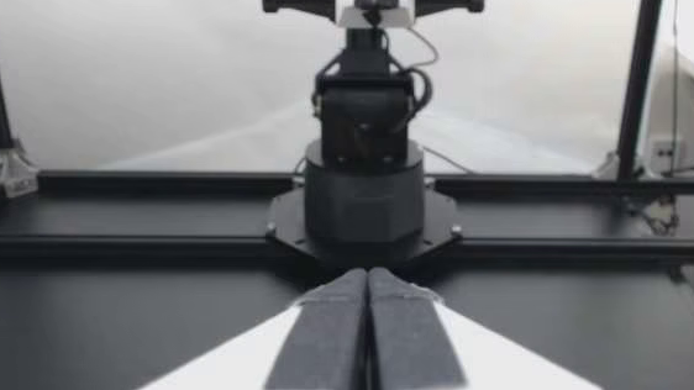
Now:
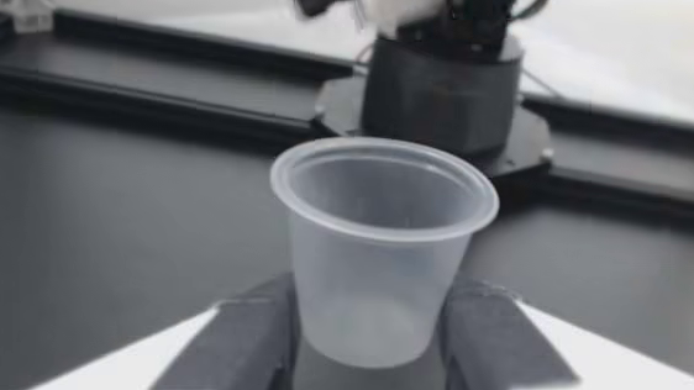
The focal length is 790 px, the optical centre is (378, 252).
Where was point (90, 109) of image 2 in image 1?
[87, 258]
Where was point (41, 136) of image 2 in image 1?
[54, 289]
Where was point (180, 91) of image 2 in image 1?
[156, 227]
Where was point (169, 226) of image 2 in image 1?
[172, 346]
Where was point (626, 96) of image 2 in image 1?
[522, 159]
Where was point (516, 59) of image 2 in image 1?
[419, 162]
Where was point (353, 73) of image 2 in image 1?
[293, 185]
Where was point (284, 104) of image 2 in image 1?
[242, 222]
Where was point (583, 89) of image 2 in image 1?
[485, 159]
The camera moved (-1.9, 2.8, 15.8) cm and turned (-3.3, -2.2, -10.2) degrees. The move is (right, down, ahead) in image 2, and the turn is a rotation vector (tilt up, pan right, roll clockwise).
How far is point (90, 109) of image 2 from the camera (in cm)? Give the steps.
Match in image 1: (87, 258)
Lens distortion: small
Without the rotation = (87, 258) rotated by (3.3, 2.2, 10.2) degrees = (128, 164)
Disparity in y = 164 - 109 = 55 px
Pixels from centre = 164 - 252 = -88 px
Depth = (focal length * move down - pixels from centre * move ahead) / disparity = (790 * 2.8 - (-88) * 15.8) / 55 = (2212 - (-1390.4)) / 55 = 3602.4 / 55 = 65.5 cm
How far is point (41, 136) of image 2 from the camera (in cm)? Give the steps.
Match in image 1: (54, 289)
Lens distortion: small
Without the rotation = (54, 289) rotated by (3.3, 2.2, 10.2) degrees = (91, 189)
Disparity in y = 189 - 136 = 53 px
Pixels from centre = 189 - 252 = -63 px
Depth = (focal length * move down - pixels from centre * move ahead) / disparity = (790 * 2.8 - (-63) * 15.8) / 53 = (2212 - (-995.4)) / 53 = 3207.4 / 53 = 60.5 cm
